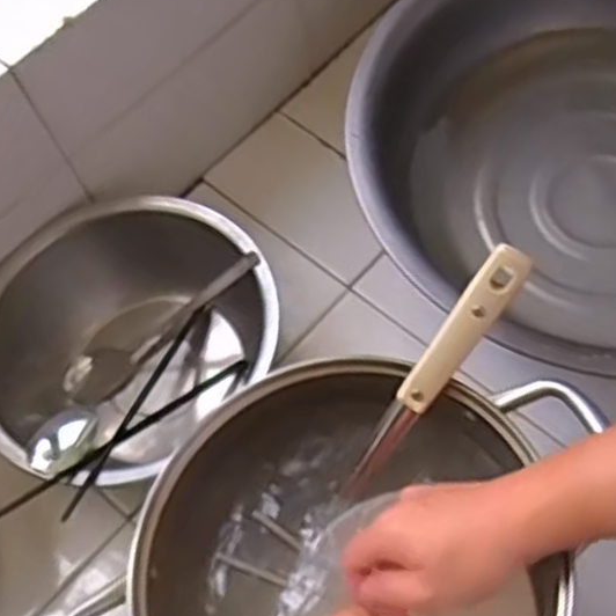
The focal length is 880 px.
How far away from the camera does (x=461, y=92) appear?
0.803 meters

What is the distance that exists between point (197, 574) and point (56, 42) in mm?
365

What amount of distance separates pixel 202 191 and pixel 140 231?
13.2 cm

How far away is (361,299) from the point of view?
0.734 m

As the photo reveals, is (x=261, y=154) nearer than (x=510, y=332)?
No

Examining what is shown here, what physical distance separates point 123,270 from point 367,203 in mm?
196

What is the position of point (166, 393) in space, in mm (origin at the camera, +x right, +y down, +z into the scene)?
(-112, 68, 734)

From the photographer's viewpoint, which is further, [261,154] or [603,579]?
[261,154]

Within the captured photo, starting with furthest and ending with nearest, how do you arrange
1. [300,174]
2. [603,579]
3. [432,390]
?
[300,174], [603,579], [432,390]

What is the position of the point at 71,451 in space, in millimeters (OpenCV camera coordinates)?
(-157, 96, 620)

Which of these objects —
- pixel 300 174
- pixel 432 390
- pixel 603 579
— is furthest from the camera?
pixel 300 174

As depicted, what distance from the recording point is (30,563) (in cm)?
68.8

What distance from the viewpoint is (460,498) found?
49.2 centimetres

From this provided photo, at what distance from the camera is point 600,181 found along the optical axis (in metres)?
0.728

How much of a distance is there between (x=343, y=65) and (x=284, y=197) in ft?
0.514

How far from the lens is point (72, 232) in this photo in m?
0.667

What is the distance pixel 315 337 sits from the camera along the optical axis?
0.743m

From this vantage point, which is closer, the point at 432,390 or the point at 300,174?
the point at 432,390

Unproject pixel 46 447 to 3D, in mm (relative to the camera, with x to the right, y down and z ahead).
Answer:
(-183, 99, 655)

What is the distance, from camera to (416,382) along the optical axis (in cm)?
54.1

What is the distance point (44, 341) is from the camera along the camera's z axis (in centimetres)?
70.9

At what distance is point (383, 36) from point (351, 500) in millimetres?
362

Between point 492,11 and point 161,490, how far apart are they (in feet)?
1.603
